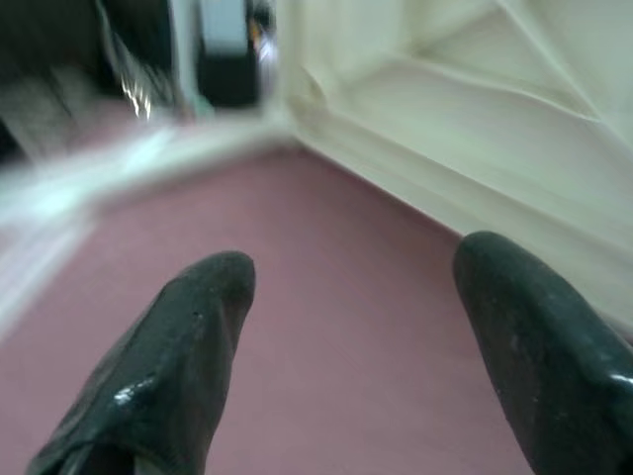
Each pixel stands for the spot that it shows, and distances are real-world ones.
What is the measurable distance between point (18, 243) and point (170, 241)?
0.13m

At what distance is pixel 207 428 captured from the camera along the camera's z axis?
71mm

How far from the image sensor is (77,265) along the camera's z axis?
37.5 centimetres

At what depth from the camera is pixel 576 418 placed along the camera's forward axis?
5.9 centimetres

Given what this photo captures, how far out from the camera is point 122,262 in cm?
38.0

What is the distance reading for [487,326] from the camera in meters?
0.08

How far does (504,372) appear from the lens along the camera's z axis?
0.08 m

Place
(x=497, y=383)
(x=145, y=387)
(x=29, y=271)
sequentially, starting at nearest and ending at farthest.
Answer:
1. (x=145, y=387)
2. (x=497, y=383)
3. (x=29, y=271)

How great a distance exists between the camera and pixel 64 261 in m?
0.38

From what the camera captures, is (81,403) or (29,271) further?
(29,271)

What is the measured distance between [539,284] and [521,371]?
0.051 ft

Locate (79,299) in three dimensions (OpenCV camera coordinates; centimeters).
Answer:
(-20.2, 5.2, 34.0)

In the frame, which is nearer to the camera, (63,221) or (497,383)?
(497,383)

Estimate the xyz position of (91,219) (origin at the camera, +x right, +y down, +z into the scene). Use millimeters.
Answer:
(-235, -19, 416)

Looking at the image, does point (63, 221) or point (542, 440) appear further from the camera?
point (63, 221)

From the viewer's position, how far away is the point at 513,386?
74 mm

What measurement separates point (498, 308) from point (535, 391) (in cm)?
1.6

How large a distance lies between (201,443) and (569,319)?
0.207ft

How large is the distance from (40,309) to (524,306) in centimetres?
37.4

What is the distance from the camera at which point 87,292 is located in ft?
1.14

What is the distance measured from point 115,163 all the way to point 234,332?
40.2 cm

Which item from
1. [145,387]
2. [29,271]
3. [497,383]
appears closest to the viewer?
[145,387]

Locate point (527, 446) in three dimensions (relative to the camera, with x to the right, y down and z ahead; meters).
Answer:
(0.037, 0.037, 0.070)
